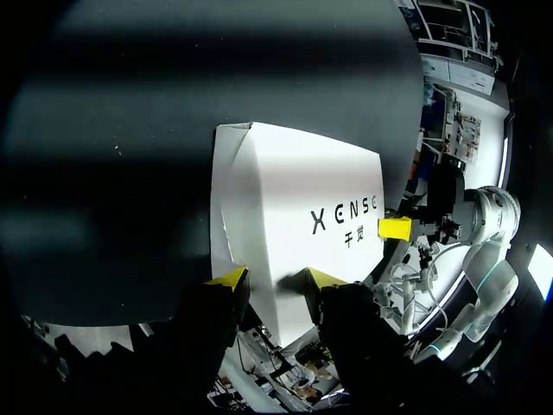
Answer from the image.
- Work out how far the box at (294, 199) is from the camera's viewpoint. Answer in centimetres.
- roughly 10.8 centimetres
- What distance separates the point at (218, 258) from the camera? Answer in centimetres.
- roughly 14.3 centimetres
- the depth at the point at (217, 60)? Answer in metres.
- roughly 0.094 metres
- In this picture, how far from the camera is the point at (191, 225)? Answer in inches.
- roughly 5.2 inches
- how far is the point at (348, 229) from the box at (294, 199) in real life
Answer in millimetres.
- roughly 68 millimetres
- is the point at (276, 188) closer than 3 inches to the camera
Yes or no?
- no
